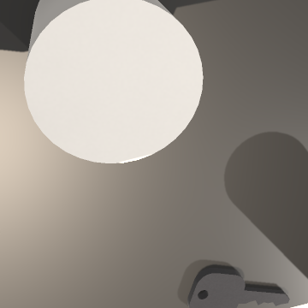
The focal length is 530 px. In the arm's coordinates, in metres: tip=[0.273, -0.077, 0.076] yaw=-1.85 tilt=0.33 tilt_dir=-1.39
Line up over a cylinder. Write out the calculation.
Cylinder: pixel (109, 67)
Spot straight below the gripper: (133, 94)
Offset right in the image ~ -0.009 m
Offset up in the image ~ 0.023 m
Image right, in the arm's axes = (cos(yaw), sin(yaw)) = (cos(-1.85), sin(-1.85)) = (-0.276, -0.961)
Image up, in the arm's axes = (-sin(yaw), cos(yaw)) = (0.961, -0.276)
Move = offset right * image right + offset up * image up = -0.009 * (-0.276, -0.961) + 0.023 * (0.961, -0.276) = (0.025, 0.002) m
Target = tip + move = (0.273, -0.077) + (0.025, 0.002) = (0.298, -0.075) m
Distance to move = sqrt(0.025**2 + 0.002**2) = 0.025 m
Lined up before the move (within 0.02 m)? 0.025 >= 0.02, so no
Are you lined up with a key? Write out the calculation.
Key: pixel (228, 291)
Spot straight below the gripper: (133, 94)
Offset right in the image ~ 0.029 m
Offset up in the image ~ -0.078 m
Image right, in the arm's axes = (cos(yaw), sin(yaw)) = (cos(-1.85), sin(-1.85)) = (-0.276, -0.961)
Image up, in the arm's axes = (-sin(yaw), cos(yaw)) = (0.961, -0.276)
Move = offset right * image right + offset up * image up = 0.029 * (-0.276, -0.961) + (-0.078) * (0.961, -0.276) = (-0.083, -0.006) m
Target = tip + move = (0.273, -0.077) + (-0.083, -0.006) = (0.190, -0.083) m
Distance to move = sqrt((-0.083)**2 + (-0.006)**2) = 0.083 m
Lined up (within 0.02 m)? 0.083 >= 0.02, so no
